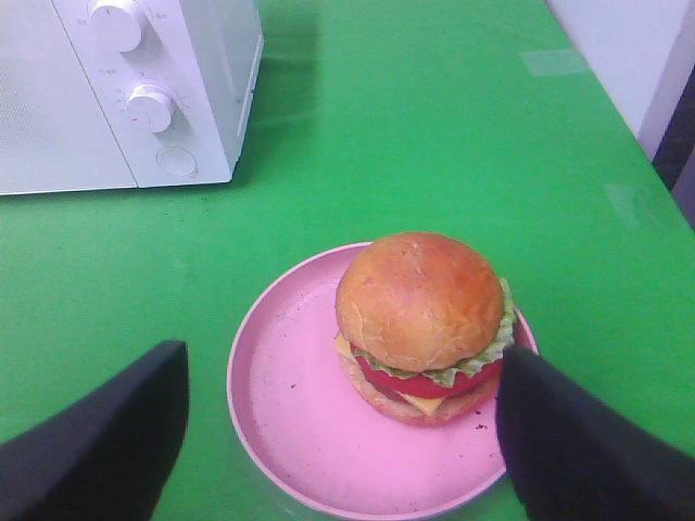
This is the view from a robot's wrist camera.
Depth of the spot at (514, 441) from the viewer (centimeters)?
11.2 centimeters.
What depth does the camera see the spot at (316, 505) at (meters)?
0.324 meters.
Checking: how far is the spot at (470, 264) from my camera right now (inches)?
13.6 inches.
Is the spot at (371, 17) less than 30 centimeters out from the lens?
No.
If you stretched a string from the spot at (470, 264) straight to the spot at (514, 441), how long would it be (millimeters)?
238 millimeters.
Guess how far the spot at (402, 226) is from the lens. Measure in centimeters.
49.5 centimeters.
